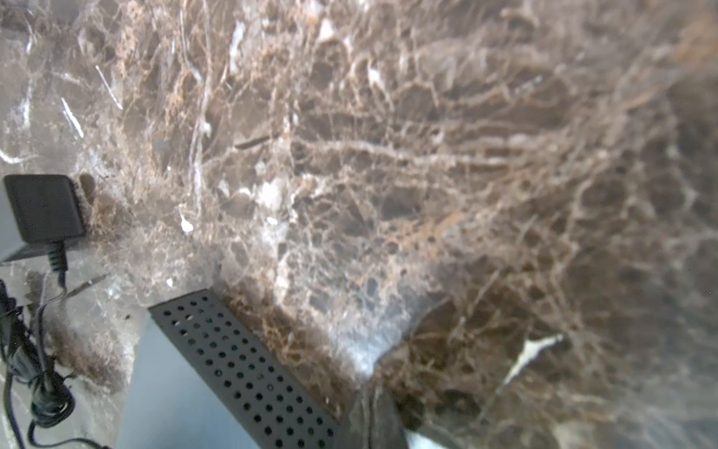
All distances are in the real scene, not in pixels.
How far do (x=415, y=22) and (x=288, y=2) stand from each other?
0.044m

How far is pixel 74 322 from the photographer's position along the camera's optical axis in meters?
0.205

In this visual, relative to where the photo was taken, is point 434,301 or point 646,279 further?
point 434,301

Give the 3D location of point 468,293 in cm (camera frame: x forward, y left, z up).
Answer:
(7.9, -3.0, -1.7)

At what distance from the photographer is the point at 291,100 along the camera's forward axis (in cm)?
10.0

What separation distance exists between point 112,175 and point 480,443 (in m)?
0.195

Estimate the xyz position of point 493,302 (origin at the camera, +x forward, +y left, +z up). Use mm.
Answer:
(76, -35, -19)

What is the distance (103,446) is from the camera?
209mm

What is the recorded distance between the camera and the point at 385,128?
0.279 ft

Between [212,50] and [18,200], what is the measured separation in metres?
0.136

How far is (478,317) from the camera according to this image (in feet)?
0.256

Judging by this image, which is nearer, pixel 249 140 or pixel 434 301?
pixel 434 301

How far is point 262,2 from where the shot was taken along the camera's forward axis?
0.331 feet

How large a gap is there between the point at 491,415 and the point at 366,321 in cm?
4.2

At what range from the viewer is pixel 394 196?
86mm

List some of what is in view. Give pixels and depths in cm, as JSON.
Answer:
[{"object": "adapter", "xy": [38, 214], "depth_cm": 16.4}]

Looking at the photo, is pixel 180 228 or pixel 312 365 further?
pixel 180 228

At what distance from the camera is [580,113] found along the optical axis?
6.3 cm
